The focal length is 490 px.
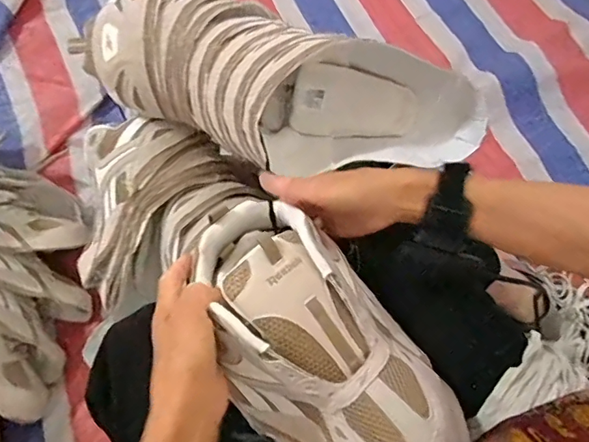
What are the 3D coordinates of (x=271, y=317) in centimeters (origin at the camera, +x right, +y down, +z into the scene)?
(-1.5, 6.9, 36.2)

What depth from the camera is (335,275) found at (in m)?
0.386

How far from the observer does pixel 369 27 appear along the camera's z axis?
0.896 m

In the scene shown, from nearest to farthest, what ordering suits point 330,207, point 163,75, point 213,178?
point 330,207 → point 163,75 → point 213,178

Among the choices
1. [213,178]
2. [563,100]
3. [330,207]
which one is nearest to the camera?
[330,207]

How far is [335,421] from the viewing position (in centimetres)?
37.4

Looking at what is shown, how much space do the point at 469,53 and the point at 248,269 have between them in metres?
0.696

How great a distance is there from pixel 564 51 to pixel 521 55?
2.98 inches

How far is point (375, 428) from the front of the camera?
360mm

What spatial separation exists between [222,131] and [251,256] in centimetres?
18.6

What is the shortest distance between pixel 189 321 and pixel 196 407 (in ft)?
0.177

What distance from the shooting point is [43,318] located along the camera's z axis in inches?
30.81

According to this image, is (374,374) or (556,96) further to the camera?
(556,96)

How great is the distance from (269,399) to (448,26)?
0.771 metres

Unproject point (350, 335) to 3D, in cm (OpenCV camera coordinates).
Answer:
(4.4, 8.5, 37.5)

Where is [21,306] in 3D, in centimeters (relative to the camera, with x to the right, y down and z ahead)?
(-38.3, 11.8, 72.4)

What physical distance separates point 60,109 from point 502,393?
2.809ft

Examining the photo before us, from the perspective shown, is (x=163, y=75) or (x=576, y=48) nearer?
(x=163, y=75)

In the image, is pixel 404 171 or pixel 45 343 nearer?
pixel 404 171

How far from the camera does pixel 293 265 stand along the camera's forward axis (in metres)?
0.377

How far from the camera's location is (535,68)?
2.695 feet

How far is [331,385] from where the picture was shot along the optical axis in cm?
36.8

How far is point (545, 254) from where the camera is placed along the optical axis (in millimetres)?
344
